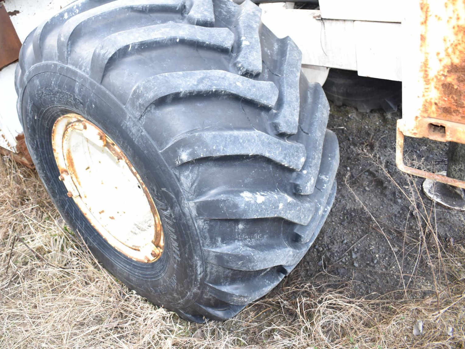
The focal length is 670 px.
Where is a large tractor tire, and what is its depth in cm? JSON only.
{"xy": [178, 141], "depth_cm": 233.2}
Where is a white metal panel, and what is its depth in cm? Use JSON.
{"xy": [340, 41], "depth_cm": 268.5}
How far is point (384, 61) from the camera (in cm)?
256.0
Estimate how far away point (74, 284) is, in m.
3.339
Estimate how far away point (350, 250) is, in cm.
326.0
